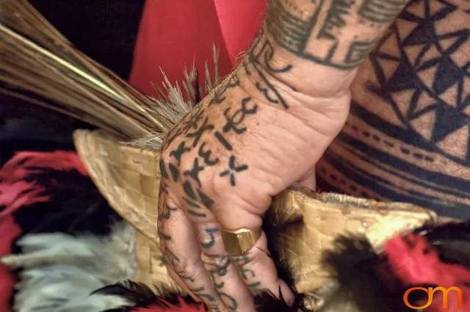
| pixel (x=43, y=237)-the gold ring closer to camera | The gold ring. |
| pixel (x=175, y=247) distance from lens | 42 cm. |
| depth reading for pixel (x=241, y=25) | 49 cm. |
